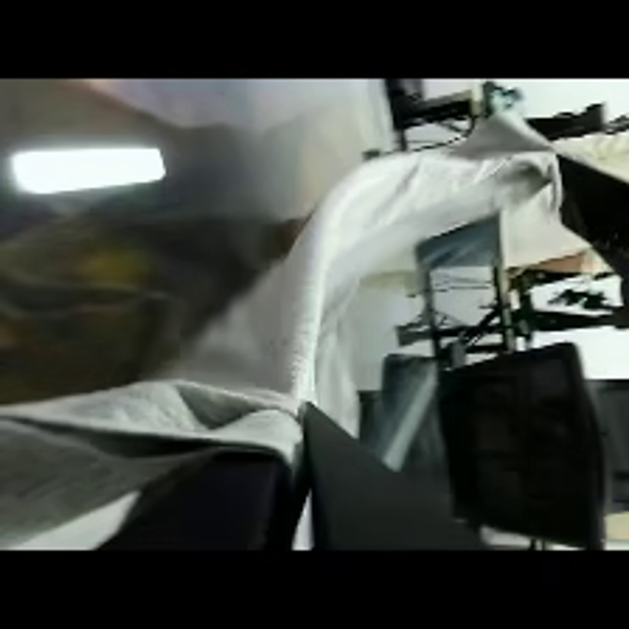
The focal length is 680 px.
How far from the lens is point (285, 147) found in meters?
0.652

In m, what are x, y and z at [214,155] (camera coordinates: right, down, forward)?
(-0.061, -0.131, 0.522)

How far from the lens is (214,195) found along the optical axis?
515mm

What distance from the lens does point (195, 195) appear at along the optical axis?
1.599 feet

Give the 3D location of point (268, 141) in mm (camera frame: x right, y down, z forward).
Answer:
(-23, -168, 617)

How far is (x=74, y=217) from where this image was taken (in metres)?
0.368

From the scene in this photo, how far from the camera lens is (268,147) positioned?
61.6 cm

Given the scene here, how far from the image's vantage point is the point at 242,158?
565mm

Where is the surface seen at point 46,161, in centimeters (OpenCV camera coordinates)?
(-12.9, -8.6, 35.2)

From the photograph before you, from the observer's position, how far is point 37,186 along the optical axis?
1.132ft

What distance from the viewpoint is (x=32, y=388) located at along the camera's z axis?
0.328 metres

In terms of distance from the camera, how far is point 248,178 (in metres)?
0.571
